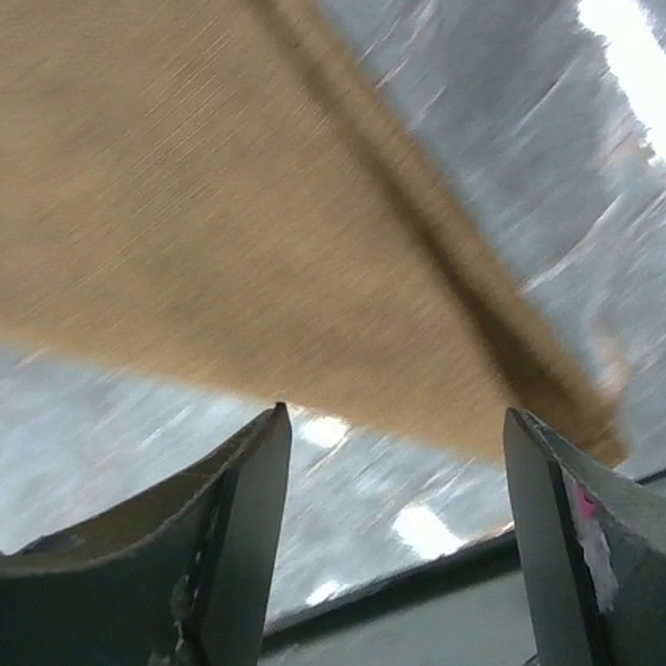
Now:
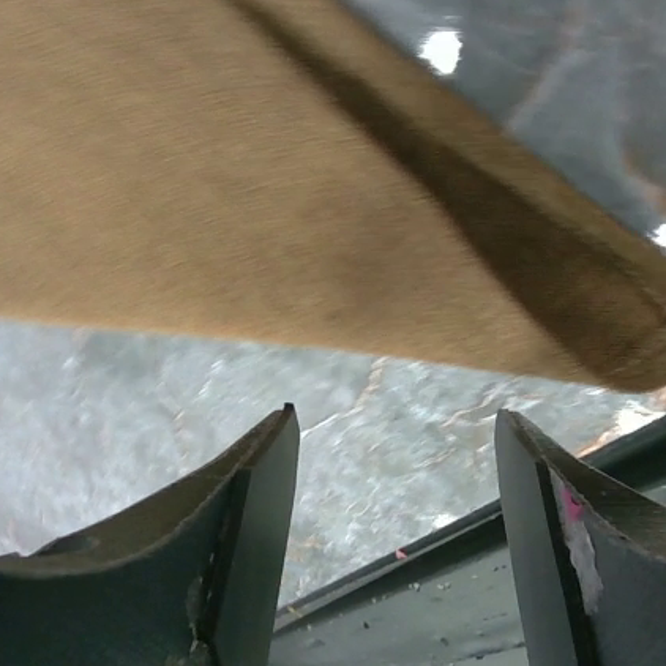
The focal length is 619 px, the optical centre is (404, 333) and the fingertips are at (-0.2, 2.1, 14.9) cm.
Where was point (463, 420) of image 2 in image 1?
[396, 500]
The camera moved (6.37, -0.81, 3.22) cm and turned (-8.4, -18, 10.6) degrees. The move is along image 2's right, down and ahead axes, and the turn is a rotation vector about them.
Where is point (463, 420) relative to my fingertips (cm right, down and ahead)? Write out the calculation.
Match in image 1: (396, 500)
Lens distortion: small
With the camera's turn undone = (396, 500) rotated by (8.4, 18, -10.6) degrees = (617, 392)
Shift in x = 617 - 463 = 154 px
Pixels from centre = 617 - 404 = 213 px
Depth = (focal length · move right - pixels from centre · move ahead) / shift = (619 · 6.37 - 213 · 3.22) / 154 = (3943.03 - 685.86) / 154 = 3257.17 / 154 = 21.2 cm
Right of the camera = (x - centre x) · depth / focal length = (463 - 404) · 21.2 / 619 = 2.0 cm
Down from the camera = (y - centre y) · depth / focal length = (420 - 333) · 21.2 / 619 = 3.0 cm
From the fingertips = (right, down, depth) - fingertips = (2.0, 3.0, 21.2) - (-0.2, 2.1, 14.9) = (2.2, 0.9, 6.3) cm
Between the fingers? no
